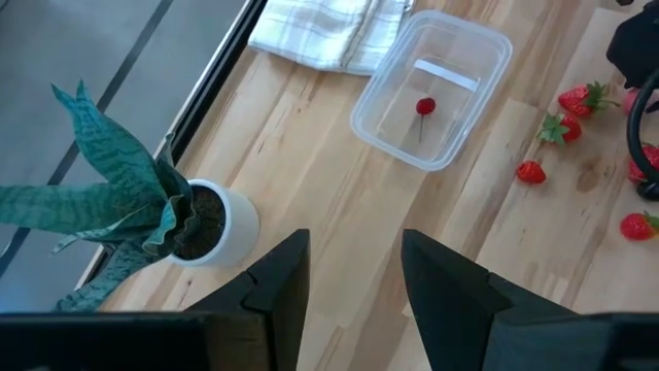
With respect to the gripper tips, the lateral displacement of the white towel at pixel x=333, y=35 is 1.0 cm to the left.
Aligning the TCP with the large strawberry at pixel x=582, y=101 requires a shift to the right.
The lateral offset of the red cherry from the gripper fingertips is 10.2 cm to the right.
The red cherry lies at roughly 39.7 cm from the camera.
